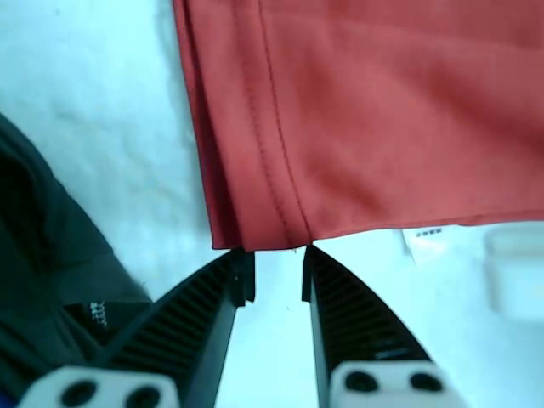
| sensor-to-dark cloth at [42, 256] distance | 11.7 centimetres. |
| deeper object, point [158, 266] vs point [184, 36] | Point [158, 266]. |
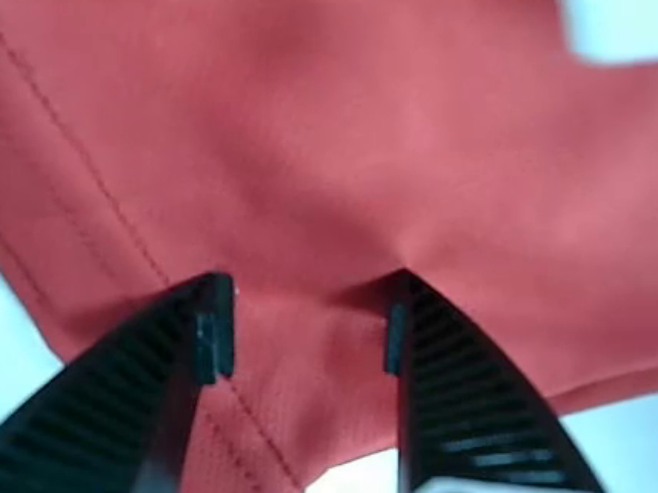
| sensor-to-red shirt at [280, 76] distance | 11.3 centimetres. |
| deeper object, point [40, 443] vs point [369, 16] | Point [369, 16]. |
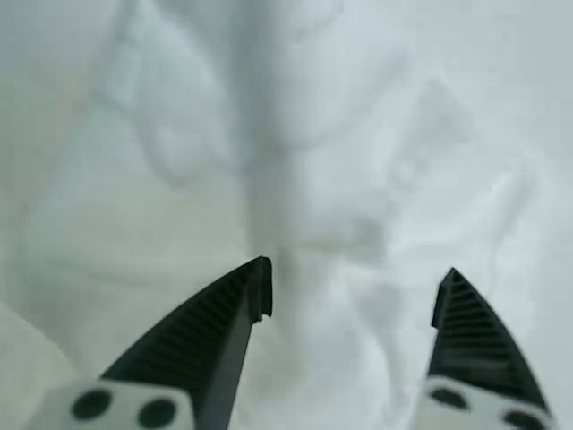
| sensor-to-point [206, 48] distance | 13.0 centimetres. |
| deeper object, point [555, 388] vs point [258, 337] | Point [555, 388]. |
